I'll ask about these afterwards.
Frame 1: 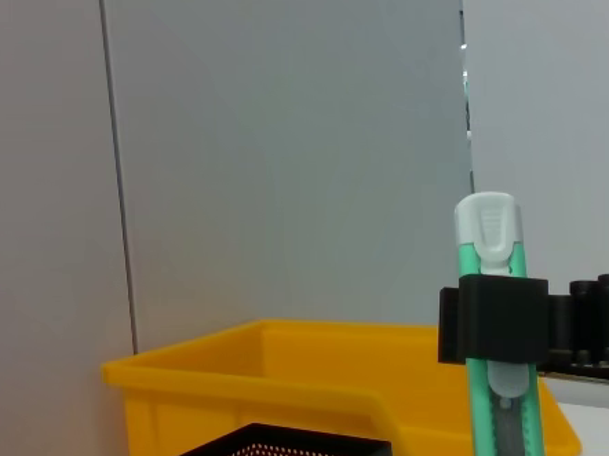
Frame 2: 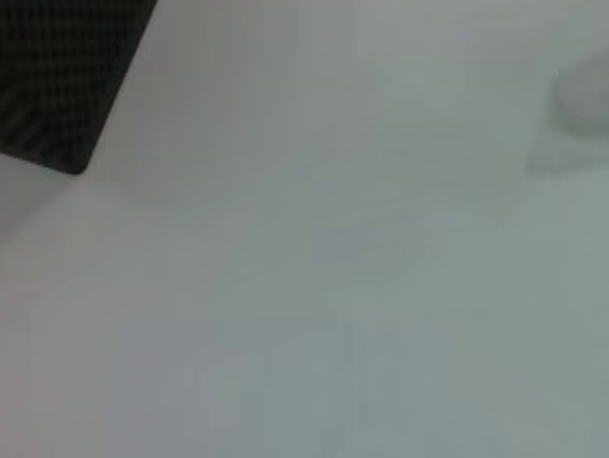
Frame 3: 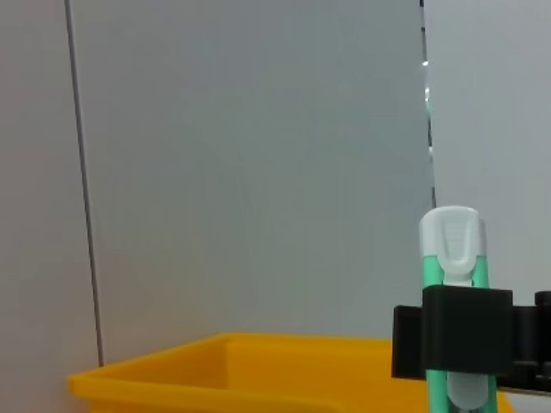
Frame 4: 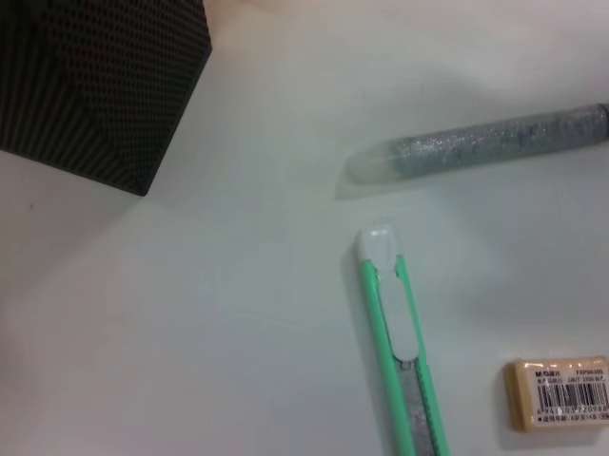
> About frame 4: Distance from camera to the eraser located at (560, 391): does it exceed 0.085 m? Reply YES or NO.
YES
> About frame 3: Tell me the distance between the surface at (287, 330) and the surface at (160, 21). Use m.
0.24 m
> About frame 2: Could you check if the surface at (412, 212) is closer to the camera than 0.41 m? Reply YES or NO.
YES
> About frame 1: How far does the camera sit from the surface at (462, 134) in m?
0.77 m
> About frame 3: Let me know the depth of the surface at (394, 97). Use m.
0.75 m
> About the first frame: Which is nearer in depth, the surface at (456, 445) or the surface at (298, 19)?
the surface at (456, 445)
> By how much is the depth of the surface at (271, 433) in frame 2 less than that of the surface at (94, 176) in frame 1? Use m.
0.27 m
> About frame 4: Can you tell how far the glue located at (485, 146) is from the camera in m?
0.21 m
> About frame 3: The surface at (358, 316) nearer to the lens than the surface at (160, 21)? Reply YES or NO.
NO
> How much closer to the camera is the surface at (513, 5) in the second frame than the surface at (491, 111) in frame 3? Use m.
0.53 m
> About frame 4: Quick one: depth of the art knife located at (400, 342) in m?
0.20 m
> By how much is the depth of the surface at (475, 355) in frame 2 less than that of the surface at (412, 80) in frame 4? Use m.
0.03 m
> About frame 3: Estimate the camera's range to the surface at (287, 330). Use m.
0.62 m
